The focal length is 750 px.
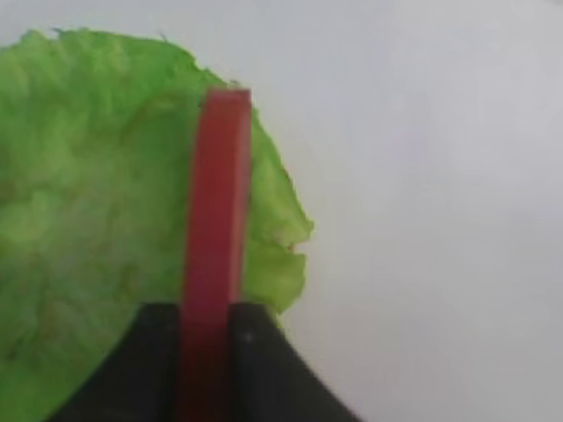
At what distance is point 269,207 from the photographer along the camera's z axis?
19.1 centimetres

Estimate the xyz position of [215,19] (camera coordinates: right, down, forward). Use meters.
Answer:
(-0.019, -0.055, 0.212)

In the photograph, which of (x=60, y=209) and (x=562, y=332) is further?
(x=562, y=332)

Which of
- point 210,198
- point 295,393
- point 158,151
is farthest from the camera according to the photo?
point 158,151

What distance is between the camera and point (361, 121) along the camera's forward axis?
0.215 m

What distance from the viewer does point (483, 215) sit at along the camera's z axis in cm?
21.7

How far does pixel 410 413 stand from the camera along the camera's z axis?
222mm

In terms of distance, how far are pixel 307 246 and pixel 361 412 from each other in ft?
0.167

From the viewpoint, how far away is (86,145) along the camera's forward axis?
195 mm

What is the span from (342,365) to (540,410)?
0.056 metres

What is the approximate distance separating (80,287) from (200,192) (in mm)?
99

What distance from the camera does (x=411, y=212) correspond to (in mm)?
217

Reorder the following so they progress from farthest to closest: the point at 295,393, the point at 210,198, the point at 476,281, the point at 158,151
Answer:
the point at 476,281, the point at 158,151, the point at 210,198, the point at 295,393

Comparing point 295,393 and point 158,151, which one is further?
point 158,151

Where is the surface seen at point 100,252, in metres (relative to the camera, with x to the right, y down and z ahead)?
(-0.049, 0.011, 0.198)

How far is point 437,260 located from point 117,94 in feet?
0.331

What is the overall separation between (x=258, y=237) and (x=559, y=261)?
8.6 centimetres

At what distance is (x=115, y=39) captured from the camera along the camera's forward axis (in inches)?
7.54

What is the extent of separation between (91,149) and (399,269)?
0.093 meters

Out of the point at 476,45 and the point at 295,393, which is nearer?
the point at 295,393

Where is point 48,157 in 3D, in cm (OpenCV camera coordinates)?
(-6.2, -1.4, 19.6)

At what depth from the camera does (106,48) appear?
0.192 meters

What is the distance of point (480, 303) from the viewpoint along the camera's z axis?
0.219 m
